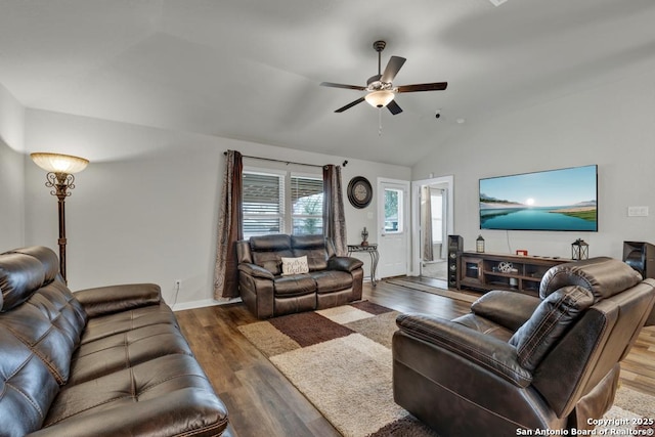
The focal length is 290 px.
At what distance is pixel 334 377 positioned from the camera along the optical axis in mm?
2225

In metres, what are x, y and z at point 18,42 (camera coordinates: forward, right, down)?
(2.21, -2.34, -1.34)

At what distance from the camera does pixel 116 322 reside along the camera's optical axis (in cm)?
204

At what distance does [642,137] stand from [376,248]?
12.8ft

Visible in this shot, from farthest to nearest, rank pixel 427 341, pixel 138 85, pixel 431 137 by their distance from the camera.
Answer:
pixel 431 137, pixel 138 85, pixel 427 341

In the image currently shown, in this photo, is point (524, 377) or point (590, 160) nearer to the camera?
point (524, 377)

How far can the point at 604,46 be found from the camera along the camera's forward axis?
3205 millimetres

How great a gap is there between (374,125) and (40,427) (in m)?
4.74

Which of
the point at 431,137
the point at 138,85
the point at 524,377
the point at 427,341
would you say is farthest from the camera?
the point at 431,137

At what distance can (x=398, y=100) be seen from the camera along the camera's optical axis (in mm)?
4289

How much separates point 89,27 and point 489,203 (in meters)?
5.51

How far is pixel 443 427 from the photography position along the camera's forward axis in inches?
58.8

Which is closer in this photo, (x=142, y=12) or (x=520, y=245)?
(x=142, y=12)

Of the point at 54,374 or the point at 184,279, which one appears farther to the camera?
the point at 184,279

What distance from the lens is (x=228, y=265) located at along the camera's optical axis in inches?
166

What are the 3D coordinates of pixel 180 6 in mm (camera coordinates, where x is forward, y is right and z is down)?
(2357, -1187, -1712)

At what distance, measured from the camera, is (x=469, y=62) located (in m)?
3.40

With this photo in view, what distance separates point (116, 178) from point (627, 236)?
21.2ft

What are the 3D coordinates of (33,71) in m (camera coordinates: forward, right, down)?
(2.60, -2.62, -1.31)

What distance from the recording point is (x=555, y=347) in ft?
3.88

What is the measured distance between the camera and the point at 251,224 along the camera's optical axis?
4625mm

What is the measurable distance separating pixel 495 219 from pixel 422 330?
4.11 m

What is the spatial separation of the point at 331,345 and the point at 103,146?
11.4ft
